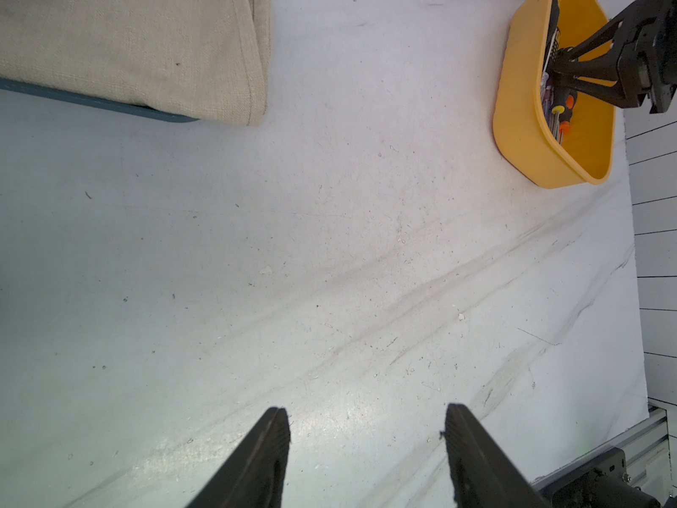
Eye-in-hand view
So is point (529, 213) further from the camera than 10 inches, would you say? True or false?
True
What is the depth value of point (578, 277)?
15.9 inches
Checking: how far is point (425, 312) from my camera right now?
10.8 inches
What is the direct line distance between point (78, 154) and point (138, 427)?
6.0 inches
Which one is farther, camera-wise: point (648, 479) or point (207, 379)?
Point (648, 479)
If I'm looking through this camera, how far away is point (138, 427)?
7.0 inches
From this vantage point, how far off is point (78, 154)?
6.8 inches
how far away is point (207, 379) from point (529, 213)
15.7 inches
